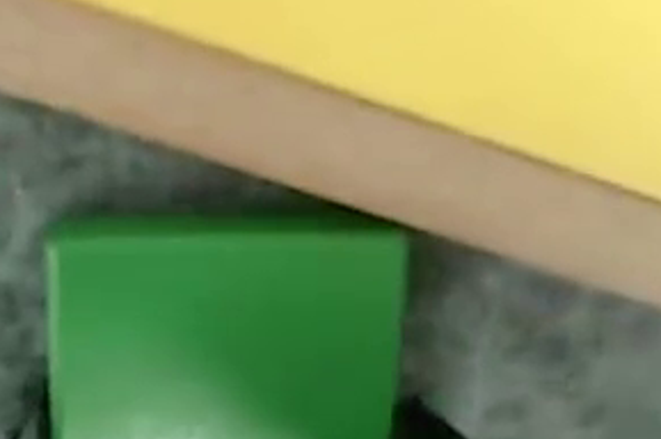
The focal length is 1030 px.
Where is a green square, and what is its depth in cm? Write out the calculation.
Pixel: (225, 350)
Edge pixels: (52, 381), (397, 377)
Span in pixels = sqrt((397 - 52)^2 + (381 - 377)^2) = 345 px
Real span: about 3.5 cm
Depth = focal length * real span / span in pixels = 1030 * 3.5 / 345 = 10.4 cm
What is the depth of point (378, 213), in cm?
9.8
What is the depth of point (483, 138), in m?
0.10
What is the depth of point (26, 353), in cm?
11.3
